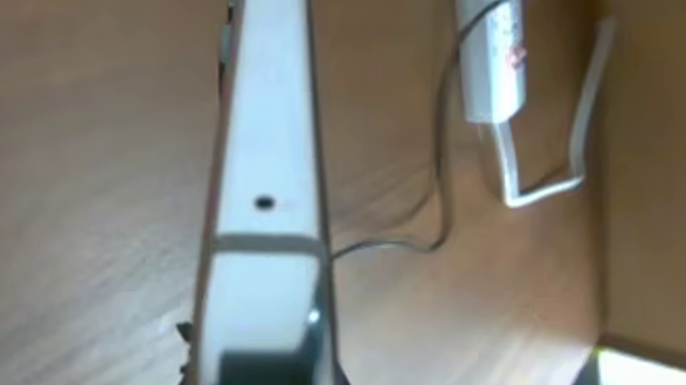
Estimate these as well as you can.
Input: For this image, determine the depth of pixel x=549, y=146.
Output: ~754 millimeters.
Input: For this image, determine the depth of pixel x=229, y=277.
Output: ~70 millimeters.
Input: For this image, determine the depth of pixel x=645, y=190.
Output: ~920 millimeters.
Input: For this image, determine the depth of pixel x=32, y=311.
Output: ~258 millimeters.
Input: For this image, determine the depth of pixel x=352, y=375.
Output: ~458 millimeters.
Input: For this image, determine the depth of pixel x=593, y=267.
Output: ~933 millimeters.
